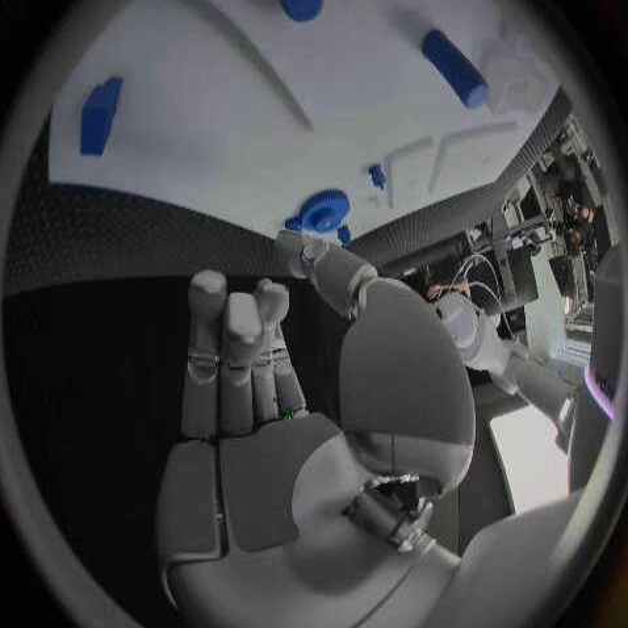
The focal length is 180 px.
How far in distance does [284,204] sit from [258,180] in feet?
0.153

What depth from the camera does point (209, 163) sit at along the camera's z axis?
93 millimetres

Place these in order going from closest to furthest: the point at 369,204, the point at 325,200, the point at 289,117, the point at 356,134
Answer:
1. the point at 289,117
2. the point at 356,134
3. the point at 325,200
4. the point at 369,204

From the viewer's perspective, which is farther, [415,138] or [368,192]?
[368,192]

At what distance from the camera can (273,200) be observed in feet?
0.522

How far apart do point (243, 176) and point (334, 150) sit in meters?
0.075

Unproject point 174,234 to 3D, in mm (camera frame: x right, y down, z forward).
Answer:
(-143, -66, 141)

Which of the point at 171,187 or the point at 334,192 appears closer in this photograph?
the point at 171,187

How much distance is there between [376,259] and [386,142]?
1.567ft

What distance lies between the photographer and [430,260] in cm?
127.8

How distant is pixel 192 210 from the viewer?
0.418 feet

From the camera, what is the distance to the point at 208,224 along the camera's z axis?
15.4cm

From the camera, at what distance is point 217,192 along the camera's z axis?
12.1cm

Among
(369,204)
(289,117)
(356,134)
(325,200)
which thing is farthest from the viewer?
(369,204)

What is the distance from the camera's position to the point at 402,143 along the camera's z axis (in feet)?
0.404

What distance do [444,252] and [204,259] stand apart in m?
1.622

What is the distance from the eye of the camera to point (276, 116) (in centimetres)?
8.2

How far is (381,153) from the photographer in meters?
0.132

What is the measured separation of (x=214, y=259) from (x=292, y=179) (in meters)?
0.153

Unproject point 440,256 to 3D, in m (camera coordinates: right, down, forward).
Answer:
(1.082, -0.388, 1.263)

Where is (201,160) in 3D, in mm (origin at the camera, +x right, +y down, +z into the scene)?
(-75, -83, 88)

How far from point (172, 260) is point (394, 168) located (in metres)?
0.271

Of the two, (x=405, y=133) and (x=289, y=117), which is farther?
(x=405, y=133)
